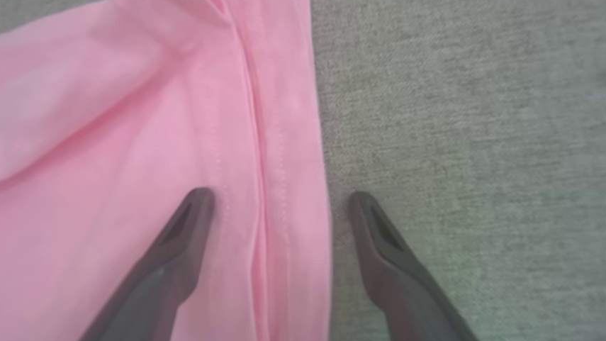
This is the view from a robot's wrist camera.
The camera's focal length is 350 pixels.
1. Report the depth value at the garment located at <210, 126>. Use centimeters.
About 10.4 cm.
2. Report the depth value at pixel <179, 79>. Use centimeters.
About 10.8 cm.
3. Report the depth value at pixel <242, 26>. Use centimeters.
About 10.6 cm.
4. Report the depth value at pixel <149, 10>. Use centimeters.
About 10.2 cm.
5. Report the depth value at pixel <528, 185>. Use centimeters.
About 9.4 cm.
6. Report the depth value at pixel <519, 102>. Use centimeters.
About 9.8 cm.
